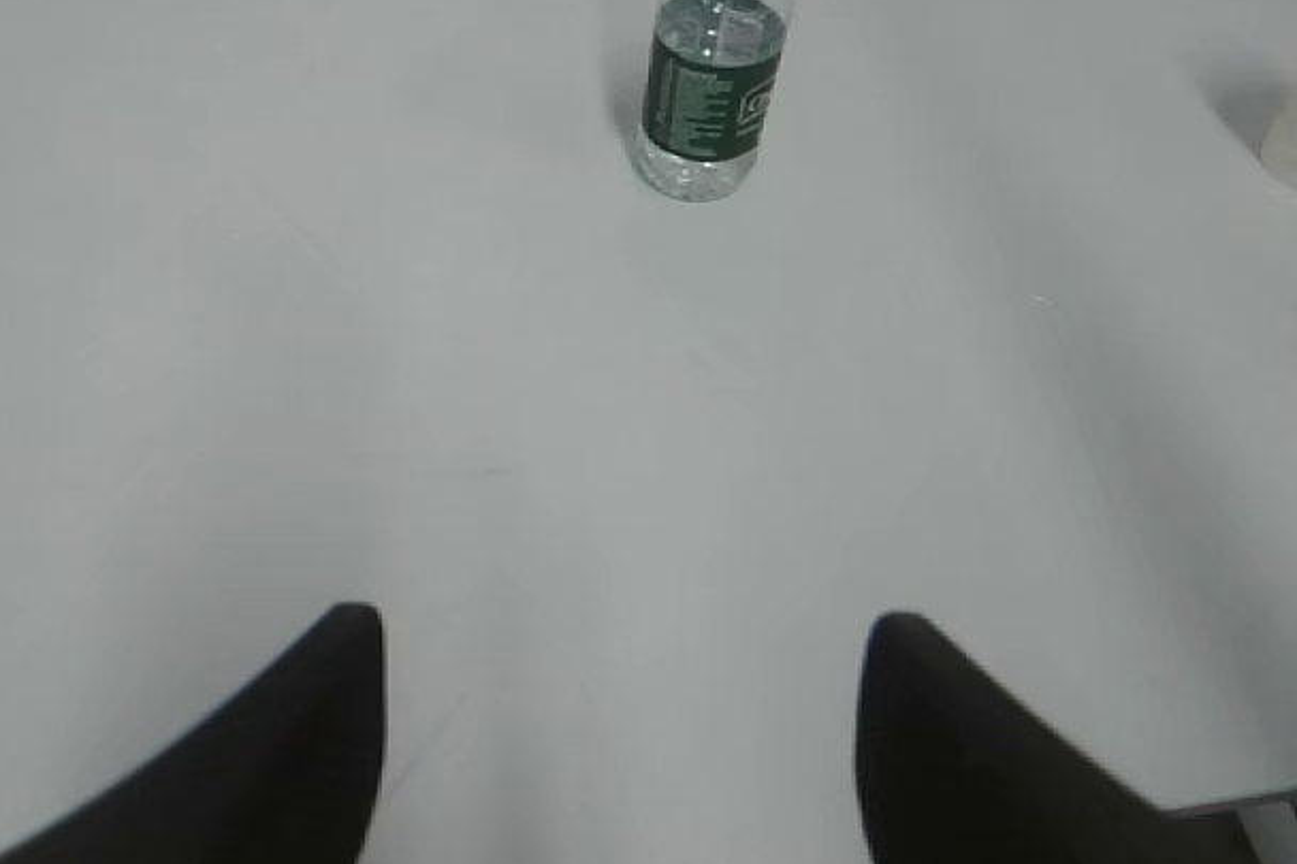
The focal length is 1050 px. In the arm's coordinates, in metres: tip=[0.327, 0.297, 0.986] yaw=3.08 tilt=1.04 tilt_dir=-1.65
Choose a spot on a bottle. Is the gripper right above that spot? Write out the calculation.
Bottle: at (726, 3)
Going straight down, the gripper lands: below the image
Offset right in the image ≈ 0.046 m
Offset up in the image ≈ 0.340 m
Image right, in the arm's axes = (cos(yaw), sin(yaw)) = (cos(3.08), sin(3.08)) = (-0.998, 0.062)
Image up, in the arm's axes = (-sin(yaw), cos(yaw)) = (-0.062, -0.998)
Move = offset right × image right + offset up × image up = 0.046 × (-0.998, 0.062) + 0.340 × (-0.062, -0.998) = (-0.067, -0.336) m
Target = tip + move = (0.327, 0.297) + (-0.067, -0.336) = (0.260, -0.039) m
Length of the move = √((-0.067)² + (-0.336)²) = 0.343 m
Lined up (within 0.02 m)? 0.343 ≥ 0.02, so no
